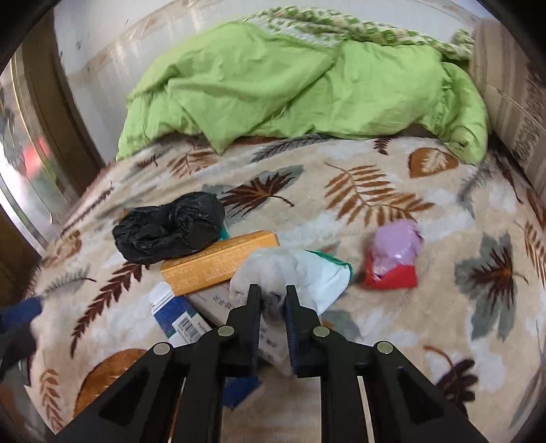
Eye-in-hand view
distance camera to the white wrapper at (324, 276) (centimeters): 14
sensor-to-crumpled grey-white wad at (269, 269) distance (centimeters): 13
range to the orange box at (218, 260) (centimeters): 17
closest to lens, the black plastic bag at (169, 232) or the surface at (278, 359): surface at (278, 359)
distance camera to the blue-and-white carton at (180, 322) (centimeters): 15
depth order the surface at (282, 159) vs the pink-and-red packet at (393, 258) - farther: surface at (282, 159)
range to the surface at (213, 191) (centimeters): 31
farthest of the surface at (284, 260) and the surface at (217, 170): surface at (217, 170)
